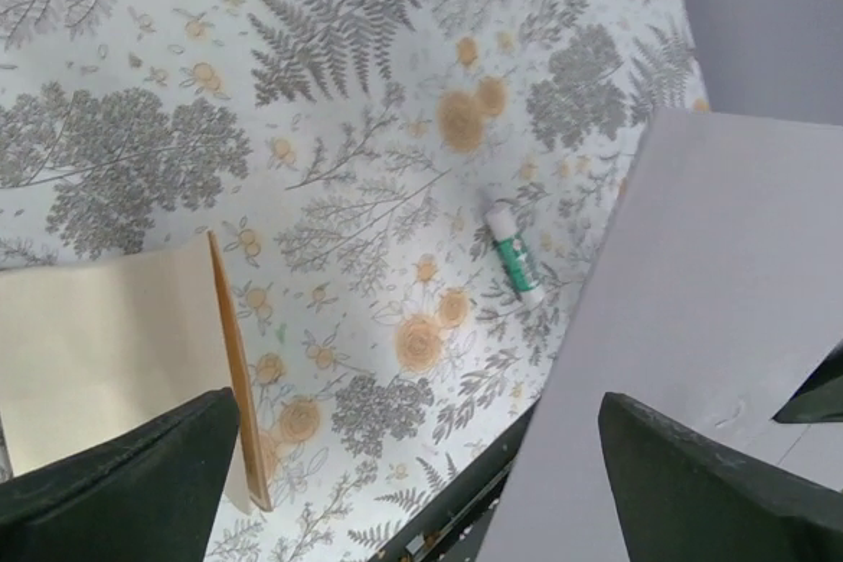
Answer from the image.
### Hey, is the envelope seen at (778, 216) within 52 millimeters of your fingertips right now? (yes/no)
no

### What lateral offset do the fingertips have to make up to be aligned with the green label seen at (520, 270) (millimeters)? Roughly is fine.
For the green label seen at (520, 270): 79 millimeters to the right.

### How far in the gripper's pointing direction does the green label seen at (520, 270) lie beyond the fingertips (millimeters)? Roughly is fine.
Approx. 271 millimeters.

